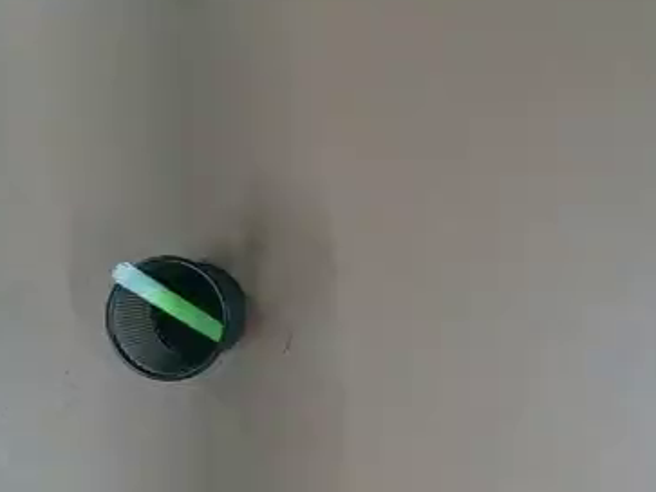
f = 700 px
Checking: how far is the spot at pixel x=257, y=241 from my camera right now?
59.7 centimeters.
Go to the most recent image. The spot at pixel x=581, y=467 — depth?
56.6 centimeters.
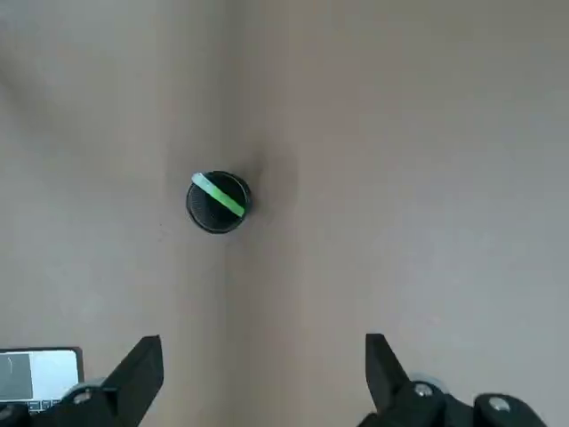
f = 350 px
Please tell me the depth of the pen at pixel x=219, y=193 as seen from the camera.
50.5 centimeters.
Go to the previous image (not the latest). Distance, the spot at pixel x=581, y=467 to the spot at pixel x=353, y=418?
19.7 centimeters.
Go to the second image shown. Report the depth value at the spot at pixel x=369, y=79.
55.9 centimeters.
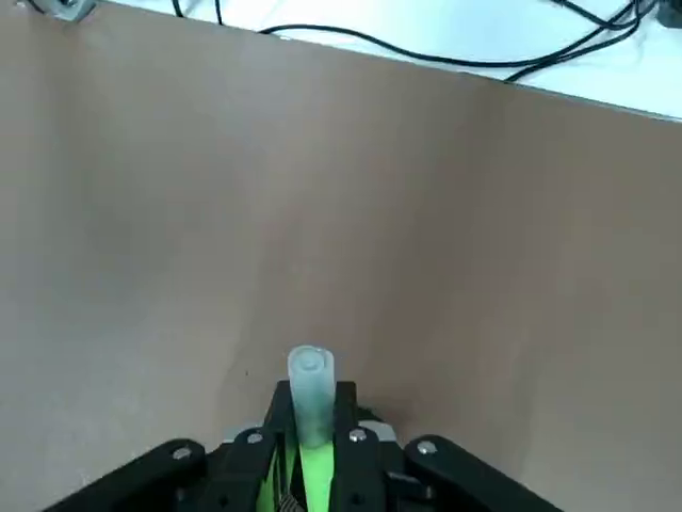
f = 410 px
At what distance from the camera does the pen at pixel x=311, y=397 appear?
13.2 centimeters.
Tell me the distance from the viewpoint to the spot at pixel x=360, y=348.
31.6 centimeters.
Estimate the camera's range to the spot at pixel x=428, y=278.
32.6 centimeters.
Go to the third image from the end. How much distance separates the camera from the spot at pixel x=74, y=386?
60.6 centimeters.
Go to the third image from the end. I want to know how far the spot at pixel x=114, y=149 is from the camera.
61.0 centimeters.
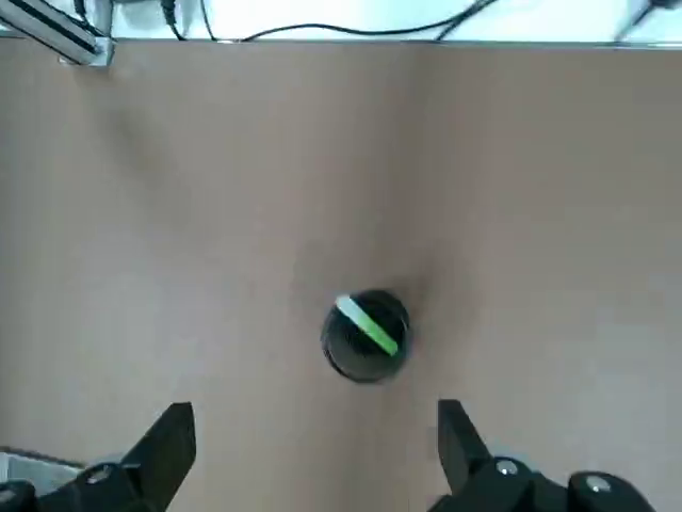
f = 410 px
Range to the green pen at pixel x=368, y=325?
42.6 centimeters.
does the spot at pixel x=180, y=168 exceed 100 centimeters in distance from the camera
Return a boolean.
False
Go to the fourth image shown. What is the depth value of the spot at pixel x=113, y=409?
57.6 centimeters.
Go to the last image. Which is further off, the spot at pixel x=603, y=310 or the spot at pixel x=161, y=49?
The spot at pixel x=161, y=49.
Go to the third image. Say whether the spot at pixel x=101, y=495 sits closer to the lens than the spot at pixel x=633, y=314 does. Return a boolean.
True
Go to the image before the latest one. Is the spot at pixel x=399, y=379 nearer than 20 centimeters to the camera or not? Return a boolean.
False
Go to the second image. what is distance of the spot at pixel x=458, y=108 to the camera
55.6 centimeters.
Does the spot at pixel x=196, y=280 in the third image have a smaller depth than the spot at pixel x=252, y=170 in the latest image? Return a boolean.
True
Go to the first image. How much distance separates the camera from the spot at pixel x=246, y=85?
60.3 centimeters.
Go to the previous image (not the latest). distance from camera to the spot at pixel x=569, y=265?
31.6 centimeters.
